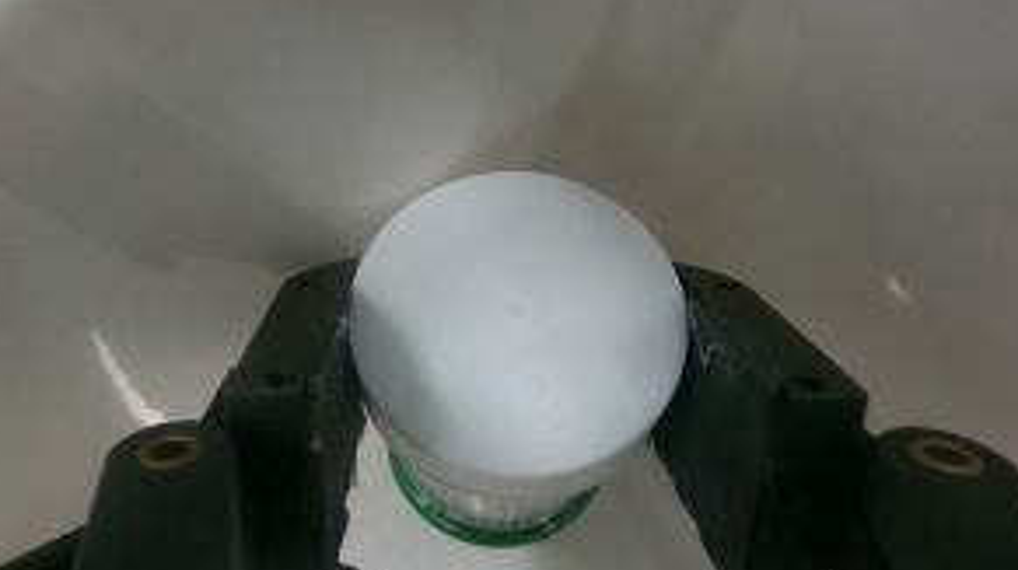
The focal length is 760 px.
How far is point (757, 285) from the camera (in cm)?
15.9
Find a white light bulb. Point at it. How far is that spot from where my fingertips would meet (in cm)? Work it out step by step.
Where the fingertips would meet: at (492, 348), depth ≈ 11.2 cm
White light bulb: at (505, 267), depth ≈ 9.0 cm
Forward = object depth - fingertip depth = 9.0 - 11.2 = -2.2 cm
Right of the fingertips ≈ 0.0 cm
Down from the fingertips ≈ -1.1 cm
Total distance = sqrt(forward^2 + right^2 + down^2) = sqrt((-2.2)^2 + 0.0^2 + (-1.1)^2) = 2.5 cm
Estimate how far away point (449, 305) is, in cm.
8.9
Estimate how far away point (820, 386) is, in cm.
7.3
